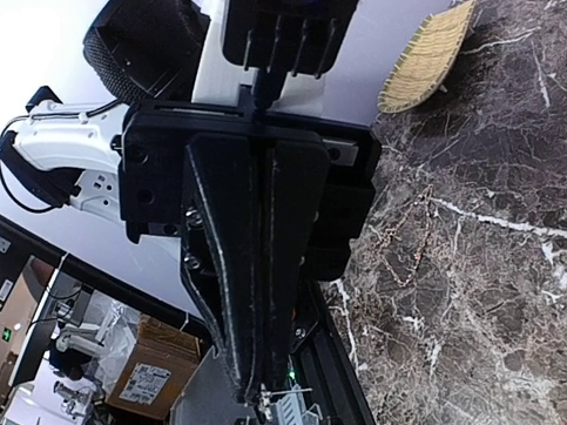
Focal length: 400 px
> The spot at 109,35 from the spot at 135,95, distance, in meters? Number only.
0.043
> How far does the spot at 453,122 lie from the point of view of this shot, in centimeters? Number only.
44.3
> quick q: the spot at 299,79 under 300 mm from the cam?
yep
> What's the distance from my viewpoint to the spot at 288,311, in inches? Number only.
4.0
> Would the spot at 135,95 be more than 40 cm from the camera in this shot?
nope
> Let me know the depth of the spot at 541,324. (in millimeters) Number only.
225
